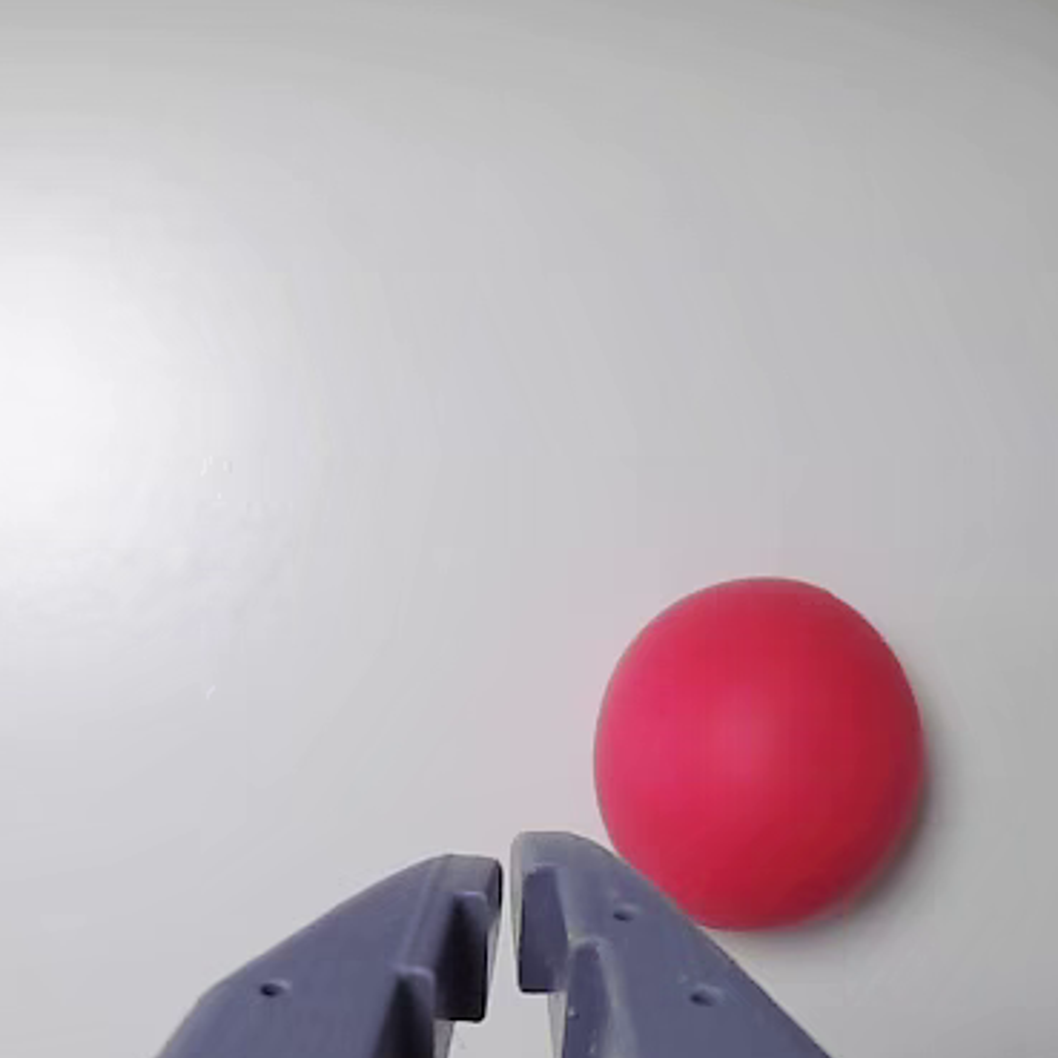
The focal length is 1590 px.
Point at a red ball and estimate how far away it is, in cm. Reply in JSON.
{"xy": [761, 729], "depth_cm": 25.0}
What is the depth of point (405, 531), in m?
0.30
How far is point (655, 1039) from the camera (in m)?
0.10
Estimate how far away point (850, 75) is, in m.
0.32
